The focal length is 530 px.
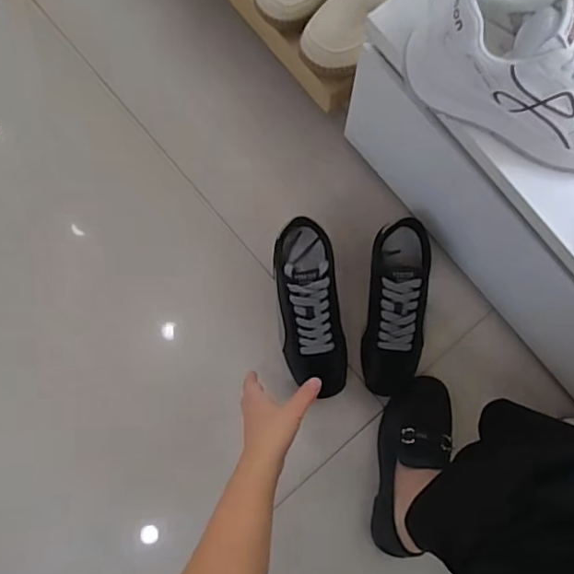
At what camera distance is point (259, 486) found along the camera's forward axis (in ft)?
1.591

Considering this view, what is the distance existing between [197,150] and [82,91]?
253 mm

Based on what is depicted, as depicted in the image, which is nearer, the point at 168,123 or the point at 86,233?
the point at 168,123

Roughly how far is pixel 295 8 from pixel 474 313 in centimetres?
46.1

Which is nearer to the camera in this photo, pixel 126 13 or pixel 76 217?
pixel 126 13

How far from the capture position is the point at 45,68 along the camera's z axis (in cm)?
89.5

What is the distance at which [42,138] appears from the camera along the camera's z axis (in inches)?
35.91

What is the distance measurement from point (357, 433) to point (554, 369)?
294 millimetres

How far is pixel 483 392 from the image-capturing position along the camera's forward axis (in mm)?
718

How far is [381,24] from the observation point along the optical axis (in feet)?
1.684

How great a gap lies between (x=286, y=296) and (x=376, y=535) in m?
0.349

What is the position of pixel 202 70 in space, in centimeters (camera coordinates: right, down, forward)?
(-11.8, -31.7, 83.6)

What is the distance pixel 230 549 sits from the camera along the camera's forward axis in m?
0.425

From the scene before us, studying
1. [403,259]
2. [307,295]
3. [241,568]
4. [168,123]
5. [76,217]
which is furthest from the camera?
[76,217]

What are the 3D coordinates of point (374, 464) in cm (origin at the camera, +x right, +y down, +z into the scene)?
(12.4, 25.0, 71.8)

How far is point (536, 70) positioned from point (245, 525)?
448 millimetres

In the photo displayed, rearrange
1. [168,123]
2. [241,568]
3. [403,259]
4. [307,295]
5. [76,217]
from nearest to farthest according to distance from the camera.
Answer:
[241,568]
[307,295]
[403,259]
[168,123]
[76,217]

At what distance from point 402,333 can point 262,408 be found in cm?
22.1

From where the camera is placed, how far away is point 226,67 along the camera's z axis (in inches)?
33.02

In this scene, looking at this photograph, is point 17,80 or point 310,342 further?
point 17,80

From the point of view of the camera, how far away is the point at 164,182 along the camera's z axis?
1.007m

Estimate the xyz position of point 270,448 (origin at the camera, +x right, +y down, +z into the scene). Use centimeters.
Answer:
(-1.4, 15.9, 51.8)

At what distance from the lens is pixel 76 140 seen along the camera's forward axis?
0.938 metres
